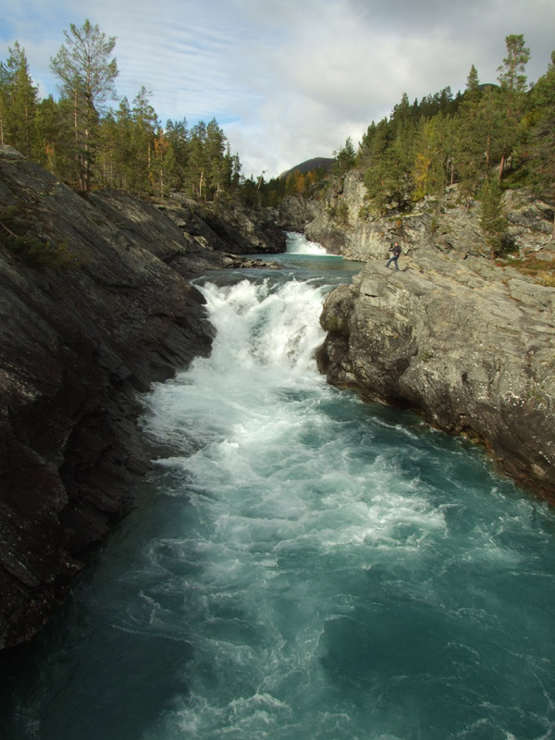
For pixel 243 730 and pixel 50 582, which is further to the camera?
pixel 50 582

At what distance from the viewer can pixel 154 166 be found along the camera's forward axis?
60750 millimetres

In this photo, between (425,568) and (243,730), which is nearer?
(243,730)

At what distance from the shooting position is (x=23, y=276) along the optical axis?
1597 cm

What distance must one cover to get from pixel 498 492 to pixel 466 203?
4323 centimetres

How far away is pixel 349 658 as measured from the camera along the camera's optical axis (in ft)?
31.4

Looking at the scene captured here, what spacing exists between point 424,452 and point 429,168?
6539 cm

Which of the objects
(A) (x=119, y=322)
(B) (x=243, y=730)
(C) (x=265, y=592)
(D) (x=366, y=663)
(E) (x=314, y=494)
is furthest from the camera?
(A) (x=119, y=322)

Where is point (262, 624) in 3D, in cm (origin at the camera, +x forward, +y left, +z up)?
(1027, 37, -621)

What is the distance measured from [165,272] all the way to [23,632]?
25.0m

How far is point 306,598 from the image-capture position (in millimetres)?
11039

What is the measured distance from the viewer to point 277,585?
11367 mm

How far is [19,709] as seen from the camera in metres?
8.27

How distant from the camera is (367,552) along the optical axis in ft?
41.1

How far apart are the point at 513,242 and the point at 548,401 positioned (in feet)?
99.1

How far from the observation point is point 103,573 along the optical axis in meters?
11.5

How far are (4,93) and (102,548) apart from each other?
54482 mm

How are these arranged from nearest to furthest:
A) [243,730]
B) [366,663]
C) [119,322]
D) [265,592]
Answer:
[243,730] → [366,663] → [265,592] → [119,322]

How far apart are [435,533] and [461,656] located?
4047 millimetres

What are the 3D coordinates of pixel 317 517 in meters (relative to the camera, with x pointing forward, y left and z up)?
(13.98, -1.33, -4.89)

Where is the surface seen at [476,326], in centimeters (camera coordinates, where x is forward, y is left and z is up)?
(1855, -877, 189)

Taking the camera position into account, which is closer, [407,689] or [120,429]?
[407,689]

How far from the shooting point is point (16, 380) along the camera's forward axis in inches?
462
